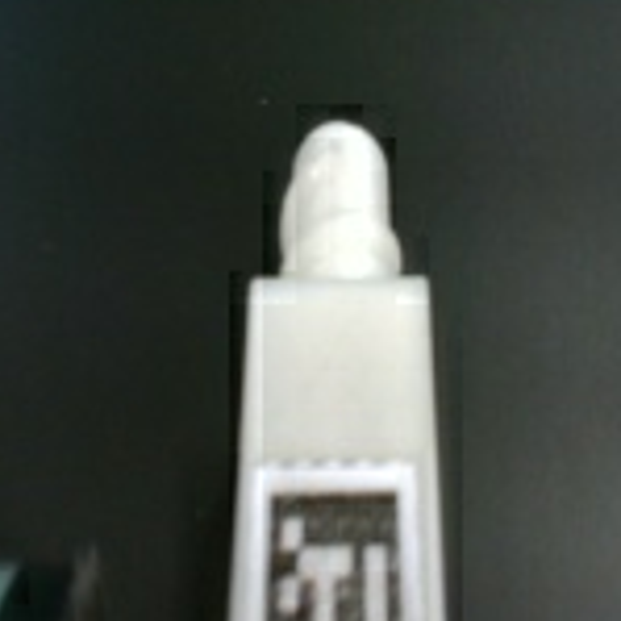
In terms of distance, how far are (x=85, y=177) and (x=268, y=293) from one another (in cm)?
7.0

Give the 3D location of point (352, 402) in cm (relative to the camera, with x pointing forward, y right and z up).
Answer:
(10.1, 0.6, -0.8)

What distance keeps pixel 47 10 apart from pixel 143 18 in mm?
26

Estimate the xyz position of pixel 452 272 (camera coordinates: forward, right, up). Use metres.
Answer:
(0.145, 0.031, 0.005)

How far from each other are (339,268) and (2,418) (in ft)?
0.245

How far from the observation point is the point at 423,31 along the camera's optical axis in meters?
0.168

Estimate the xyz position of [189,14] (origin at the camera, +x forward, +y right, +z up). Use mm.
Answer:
(174, -32, 44)

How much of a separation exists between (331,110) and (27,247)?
73 mm

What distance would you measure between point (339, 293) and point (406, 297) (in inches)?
0.43

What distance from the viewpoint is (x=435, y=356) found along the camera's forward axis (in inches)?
5.47

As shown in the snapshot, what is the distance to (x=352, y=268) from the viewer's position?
113 millimetres

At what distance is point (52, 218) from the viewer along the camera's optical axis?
0.155m

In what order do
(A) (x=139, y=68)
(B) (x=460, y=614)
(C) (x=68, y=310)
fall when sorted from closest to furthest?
(B) (x=460, y=614)
(C) (x=68, y=310)
(A) (x=139, y=68)

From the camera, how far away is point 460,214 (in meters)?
0.150

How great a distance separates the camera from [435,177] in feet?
0.503

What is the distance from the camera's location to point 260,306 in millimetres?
108

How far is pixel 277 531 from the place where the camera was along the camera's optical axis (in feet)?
0.314

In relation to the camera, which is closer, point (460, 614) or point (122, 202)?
point (460, 614)

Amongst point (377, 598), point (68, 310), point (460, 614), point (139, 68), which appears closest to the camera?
point (377, 598)

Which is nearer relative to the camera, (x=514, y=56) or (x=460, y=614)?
(x=460, y=614)

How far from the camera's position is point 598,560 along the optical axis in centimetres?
12.3

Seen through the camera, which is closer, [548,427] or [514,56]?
[548,427]

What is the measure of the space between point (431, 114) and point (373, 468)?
7.6cm
